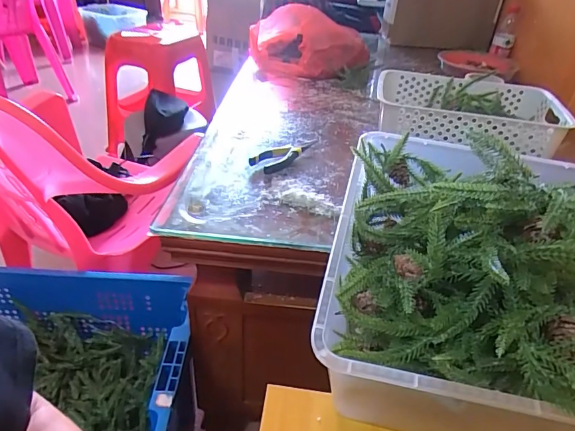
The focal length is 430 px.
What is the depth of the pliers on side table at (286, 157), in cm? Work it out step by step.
Edge pixels: (248, 162), (317, 141)
Actual span ~ 12.6 cm
Apparent span = sqrt((317 - 248)**2 + (162 - 141)**2) = 72 px
Depth = focal length * actual span / apparent span = 430 * 12.6 / 72 = 75.2 cm
